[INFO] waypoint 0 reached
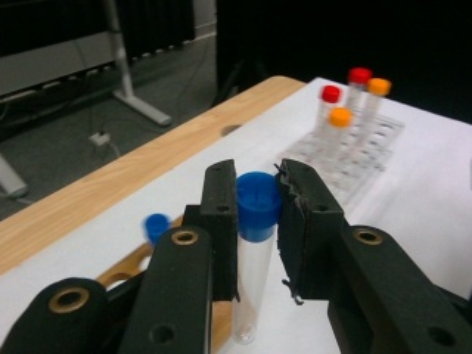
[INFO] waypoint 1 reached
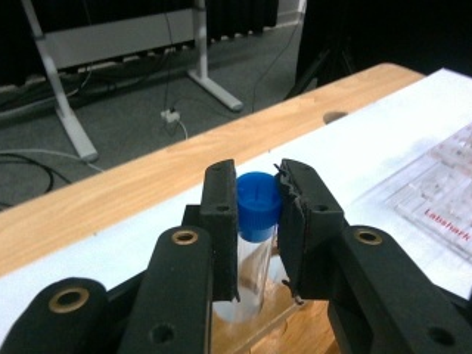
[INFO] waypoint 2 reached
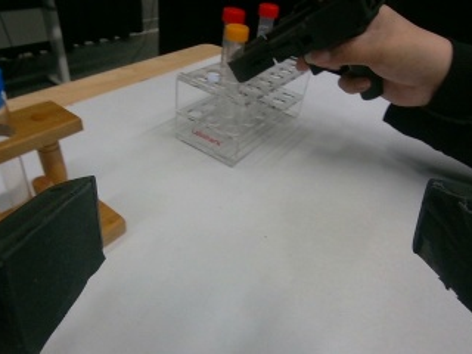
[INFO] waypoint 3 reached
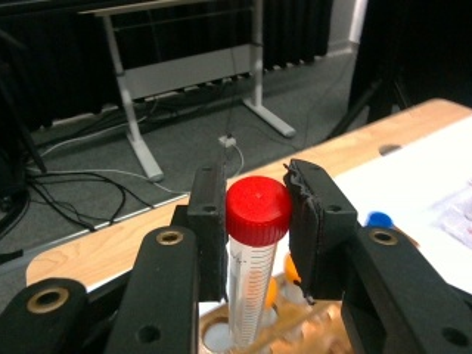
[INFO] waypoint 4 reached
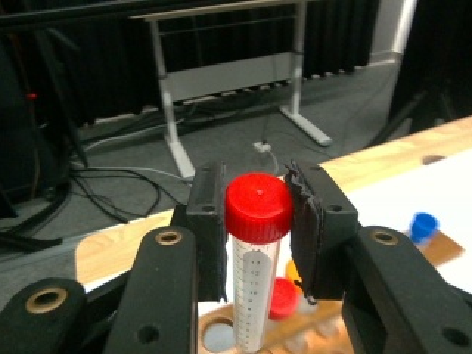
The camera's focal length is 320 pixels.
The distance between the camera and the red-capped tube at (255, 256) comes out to 3.9 inches.
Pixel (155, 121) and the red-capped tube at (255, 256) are 79.1 inches apart.
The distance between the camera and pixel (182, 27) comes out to 69.4 inches.
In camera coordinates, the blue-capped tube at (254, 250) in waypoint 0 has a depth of 4.3 inches.
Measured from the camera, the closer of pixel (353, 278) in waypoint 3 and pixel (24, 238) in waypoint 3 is pixel (353, 278) in waypoint 3.
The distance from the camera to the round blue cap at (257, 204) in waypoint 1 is 3.7 inches.
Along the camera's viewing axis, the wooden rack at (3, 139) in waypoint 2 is 7.1 inches out.
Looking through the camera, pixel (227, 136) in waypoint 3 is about 67.8 inches away.
